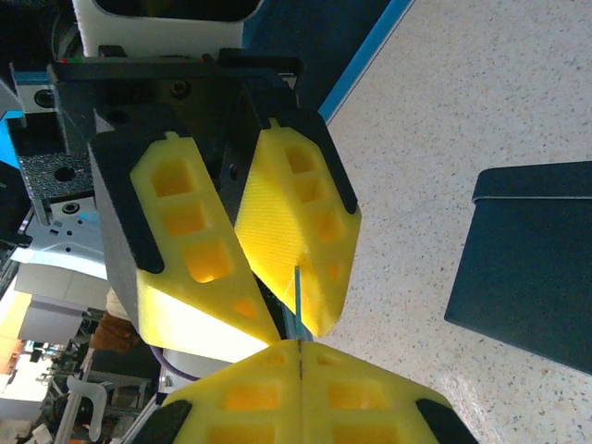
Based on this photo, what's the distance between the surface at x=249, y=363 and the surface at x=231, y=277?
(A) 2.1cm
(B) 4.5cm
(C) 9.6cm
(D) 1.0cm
(A)
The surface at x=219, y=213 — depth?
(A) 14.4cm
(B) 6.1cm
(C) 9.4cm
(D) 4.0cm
(C)
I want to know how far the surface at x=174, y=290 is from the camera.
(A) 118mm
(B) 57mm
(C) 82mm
(C)
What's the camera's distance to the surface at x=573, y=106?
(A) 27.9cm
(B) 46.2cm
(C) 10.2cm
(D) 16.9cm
(A)
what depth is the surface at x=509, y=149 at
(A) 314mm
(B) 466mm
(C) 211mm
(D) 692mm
(A)
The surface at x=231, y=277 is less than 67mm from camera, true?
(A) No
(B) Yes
(A)
